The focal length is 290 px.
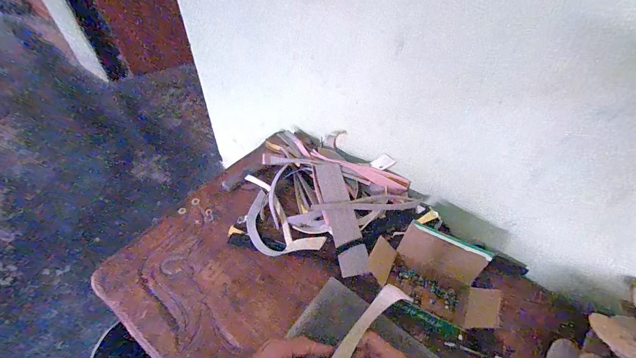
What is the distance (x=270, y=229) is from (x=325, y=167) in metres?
0.152

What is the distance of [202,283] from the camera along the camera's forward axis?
45.6 cm

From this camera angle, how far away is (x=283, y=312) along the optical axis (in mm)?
424

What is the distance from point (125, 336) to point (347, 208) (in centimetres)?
37.5

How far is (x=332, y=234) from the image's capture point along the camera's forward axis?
0.483 meters

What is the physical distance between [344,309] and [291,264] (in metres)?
0.106

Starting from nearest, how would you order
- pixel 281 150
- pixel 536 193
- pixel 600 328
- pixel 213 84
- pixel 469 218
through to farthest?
pixel 600 328 → pixel 536 193 → pixel 469 218 → pixel 281 150 → pixel 213 84

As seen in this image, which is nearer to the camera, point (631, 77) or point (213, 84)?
point (631, 77)

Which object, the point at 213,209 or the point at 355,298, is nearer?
the point at 355,298

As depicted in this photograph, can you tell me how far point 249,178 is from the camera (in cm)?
56.3

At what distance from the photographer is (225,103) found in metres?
0.797

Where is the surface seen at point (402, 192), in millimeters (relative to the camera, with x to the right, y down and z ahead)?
(162, 27, 556)

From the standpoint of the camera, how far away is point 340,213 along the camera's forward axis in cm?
50.8

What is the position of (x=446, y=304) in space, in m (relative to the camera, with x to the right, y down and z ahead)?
(0.201, 0.195, 0.452)

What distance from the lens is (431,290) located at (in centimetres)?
46.1

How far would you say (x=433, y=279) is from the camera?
0.462 meters

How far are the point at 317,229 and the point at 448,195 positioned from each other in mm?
246

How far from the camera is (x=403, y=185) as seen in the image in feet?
1.832

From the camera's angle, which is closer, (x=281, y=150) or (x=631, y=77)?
(x=631, y=77)

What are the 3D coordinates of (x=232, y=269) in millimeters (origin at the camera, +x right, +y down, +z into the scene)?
(-138, 147, 469)

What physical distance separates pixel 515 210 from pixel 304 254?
1.206 feet

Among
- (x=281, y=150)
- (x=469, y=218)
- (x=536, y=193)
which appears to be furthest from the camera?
(x=281, y=150)

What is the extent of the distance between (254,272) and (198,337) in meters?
0.115
